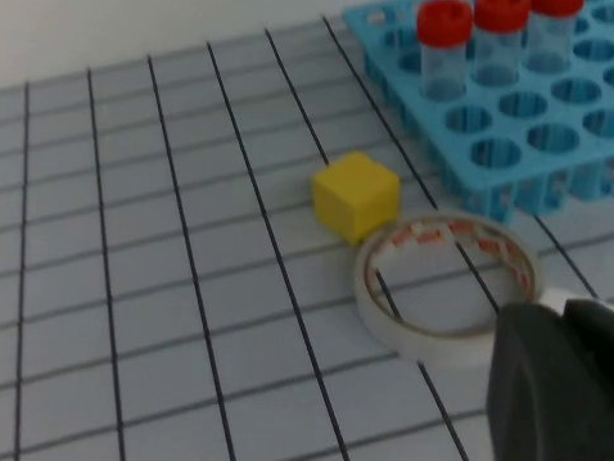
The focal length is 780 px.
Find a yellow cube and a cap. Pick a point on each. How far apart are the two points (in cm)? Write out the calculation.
Yellow cube: pixel (357, 194), depth ~ 44.0 cm
Cap: pixel (446, 18), depth ~ 44.5 cm
Offset across the image ~ 11.2 cm
Depth offset = 44.5 - 44.0 = 0.5 cm
Distance = sqrt(offset across the image**2 + depth offset**2) = sqrt(11.2**2 + 0.5**2) = 11.2 cm
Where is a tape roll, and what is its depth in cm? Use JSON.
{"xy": [414, 342], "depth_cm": 38.5}
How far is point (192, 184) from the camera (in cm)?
52.4
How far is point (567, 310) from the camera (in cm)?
11.0
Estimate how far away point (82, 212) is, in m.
0.51
